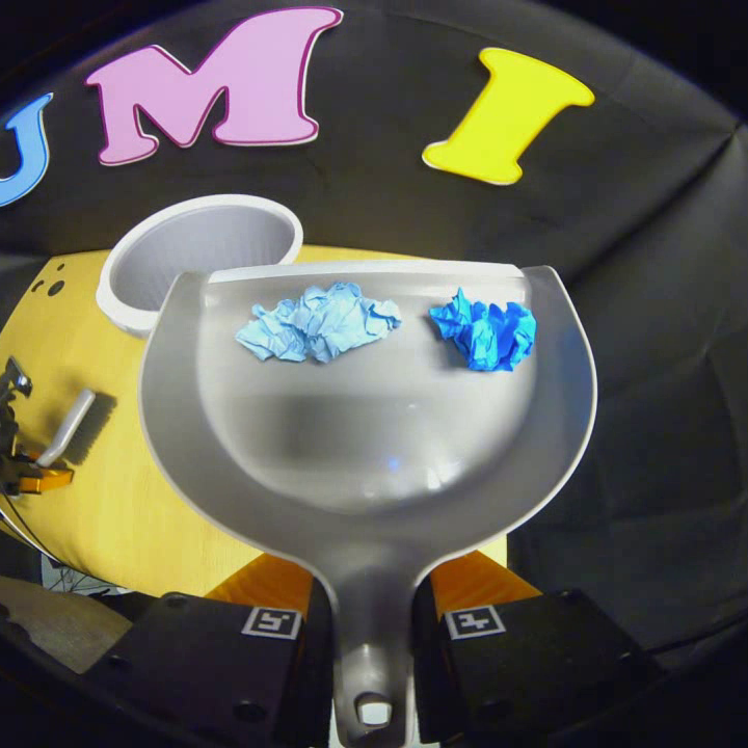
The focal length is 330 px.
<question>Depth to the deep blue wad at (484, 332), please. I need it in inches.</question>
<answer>about 5.8 in</answer>
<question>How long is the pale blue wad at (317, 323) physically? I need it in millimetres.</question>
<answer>about 78 mm</answer>
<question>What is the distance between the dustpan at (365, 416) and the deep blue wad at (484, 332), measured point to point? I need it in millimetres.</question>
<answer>about 71 mm</answer>
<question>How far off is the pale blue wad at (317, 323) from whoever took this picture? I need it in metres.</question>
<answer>about 0.157 m</answer>
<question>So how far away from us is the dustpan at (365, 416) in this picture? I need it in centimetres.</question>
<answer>about 15.4 cm</answer>
